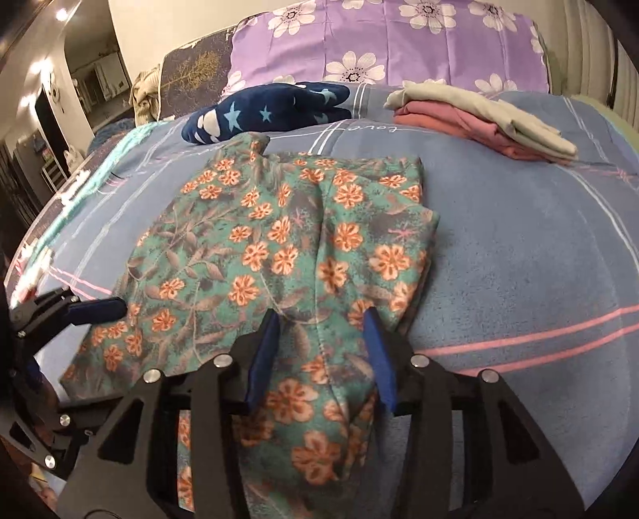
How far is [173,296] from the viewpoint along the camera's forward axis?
127mm

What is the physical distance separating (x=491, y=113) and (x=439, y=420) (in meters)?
0.259

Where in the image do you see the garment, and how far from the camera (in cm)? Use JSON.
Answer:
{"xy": [255, 248], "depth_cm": 14.4}

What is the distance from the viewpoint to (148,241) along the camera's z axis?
0.160 meters

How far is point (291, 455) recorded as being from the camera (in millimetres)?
66

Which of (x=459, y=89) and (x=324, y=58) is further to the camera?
(x=324, y=58)

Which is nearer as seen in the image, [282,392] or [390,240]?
[282,392]

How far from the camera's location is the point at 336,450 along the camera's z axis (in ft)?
0.222

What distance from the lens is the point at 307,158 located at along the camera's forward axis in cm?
20.6

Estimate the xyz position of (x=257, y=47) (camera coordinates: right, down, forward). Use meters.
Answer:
(-0.283, -0.931, 0.791)

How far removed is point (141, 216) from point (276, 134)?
0.714 ft

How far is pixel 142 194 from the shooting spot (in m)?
0.303

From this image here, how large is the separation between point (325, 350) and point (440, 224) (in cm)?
10.9

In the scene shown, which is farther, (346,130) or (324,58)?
(324,58)

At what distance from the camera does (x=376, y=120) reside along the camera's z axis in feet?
1.469

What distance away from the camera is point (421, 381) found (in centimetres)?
6.7

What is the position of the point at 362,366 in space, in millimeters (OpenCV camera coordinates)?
(17, 45, 90)

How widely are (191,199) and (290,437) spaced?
0.636 ft
